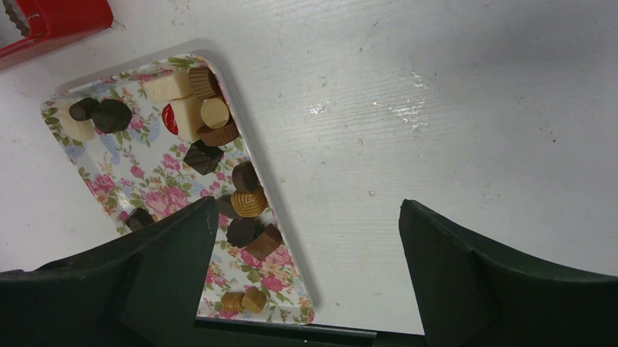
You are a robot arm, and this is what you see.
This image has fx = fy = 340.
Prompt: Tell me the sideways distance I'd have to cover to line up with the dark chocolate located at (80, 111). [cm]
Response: It's 21.1 centimetres to the left.

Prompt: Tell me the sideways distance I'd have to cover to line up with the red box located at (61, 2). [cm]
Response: It's 17.1 centimetres to the left.

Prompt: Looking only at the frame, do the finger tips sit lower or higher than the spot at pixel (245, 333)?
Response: In the frame, the finger tips appear higher than the spot at pixel (245, 333).

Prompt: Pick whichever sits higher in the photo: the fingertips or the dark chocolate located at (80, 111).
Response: The dark chocolate located at (80, 111) is higher in the photo.

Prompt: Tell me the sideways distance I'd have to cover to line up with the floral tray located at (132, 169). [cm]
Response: It's 18.4 centimetres to the left.

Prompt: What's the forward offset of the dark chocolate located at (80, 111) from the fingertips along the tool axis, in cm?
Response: Approximately 14.8 centimetres.

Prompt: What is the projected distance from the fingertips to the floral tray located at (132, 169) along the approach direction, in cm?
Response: Around 13.2 centimetres forward.

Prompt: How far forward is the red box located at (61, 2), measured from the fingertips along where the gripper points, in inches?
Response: Around 5.8 inches forward.

